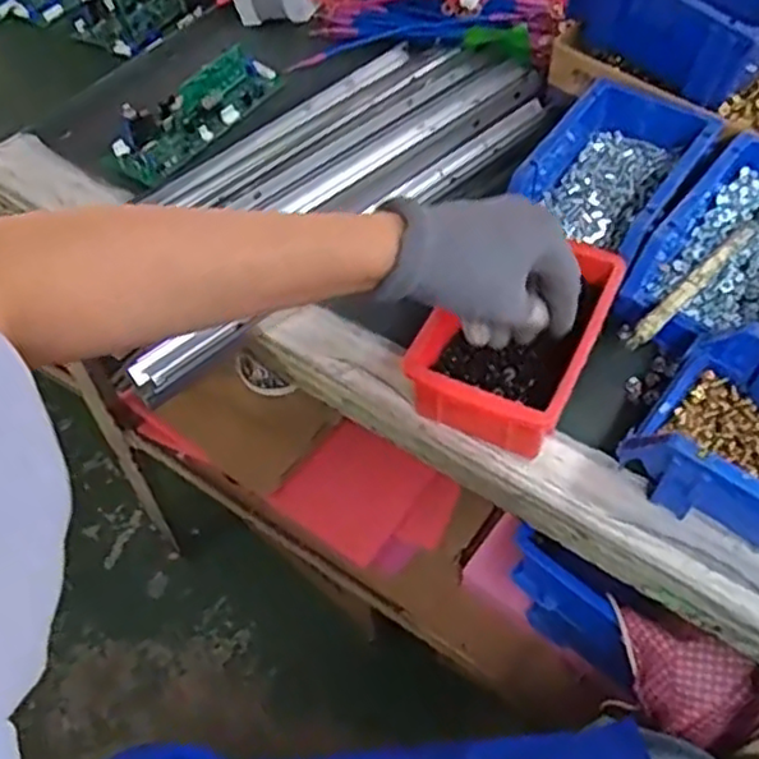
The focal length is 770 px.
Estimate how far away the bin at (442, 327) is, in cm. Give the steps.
Edge pixels: (572, 242), (479, 439)
Actual span: about 14.1 cm
Apparent span = sqrt((572 - 479)^2 + (439 - 242)^2) = 218 px
Distance from the camera = focal length * actual span / apparent span = 770 * 14.1 / 218 = 49.8 cm
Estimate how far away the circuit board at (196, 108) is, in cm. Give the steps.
Edge pixels: (120, 174), (259, 60)
Actual span: about 15.7 cm
Apparent span = sqrt((259 - 120)^2 + (174 - 60)^2) = 180 px
Distance from the camera = focal length * actual span / apparent span = 770 * 15.7 / 180 = 67.2 cm
